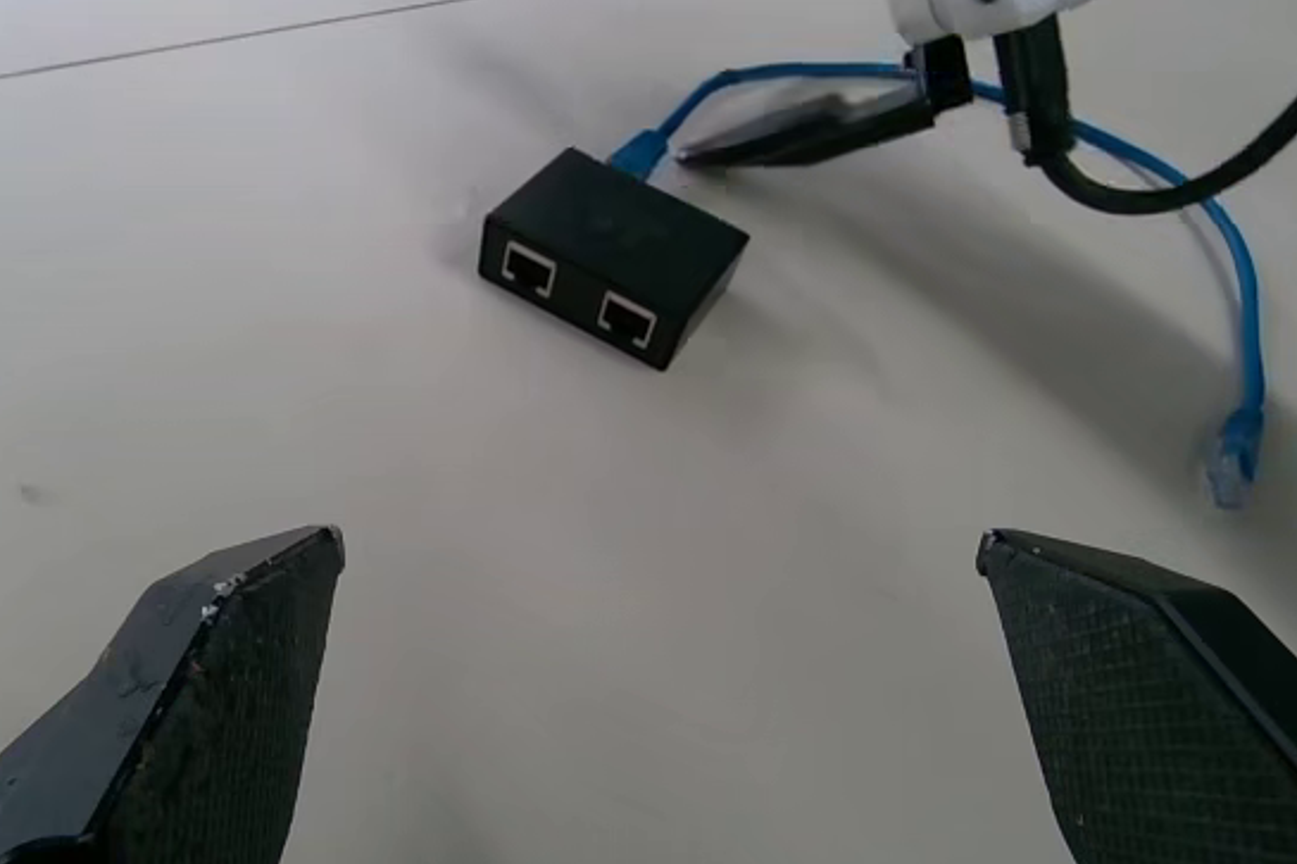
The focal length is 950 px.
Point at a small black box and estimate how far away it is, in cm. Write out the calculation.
Position in the image: (610, 258)
Opposite edges: (506, 198), (710, 306)
Size in pixels = sqrt((710 - 506)^2 + (306 - 198)^2) = 231 px
True size ≈ 5.5 cm
Depth = focal length * true size / size in pixels = 950 * 5.5 / 231 = 22.6 cm
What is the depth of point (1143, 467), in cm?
23.4
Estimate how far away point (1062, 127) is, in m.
0.213
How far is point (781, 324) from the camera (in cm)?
23.9
